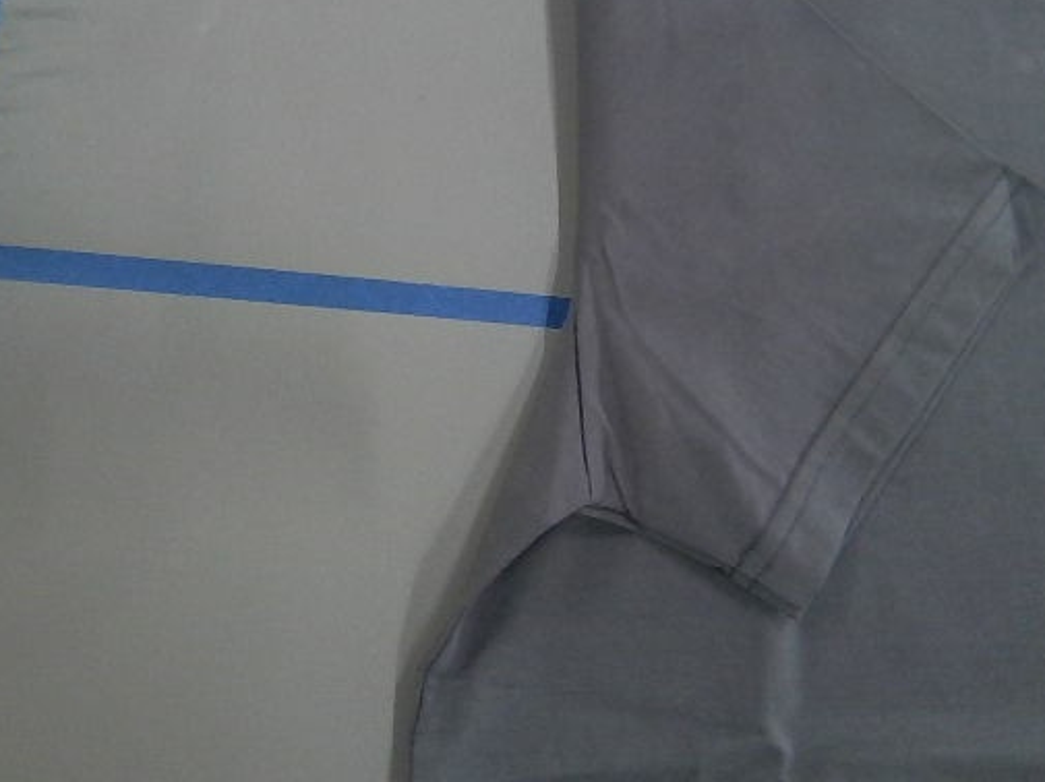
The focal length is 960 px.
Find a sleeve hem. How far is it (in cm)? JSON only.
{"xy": [905, 373], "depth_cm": 31.0}
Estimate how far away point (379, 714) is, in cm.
26.2
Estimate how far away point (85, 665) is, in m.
0.25
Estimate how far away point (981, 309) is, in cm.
31.9
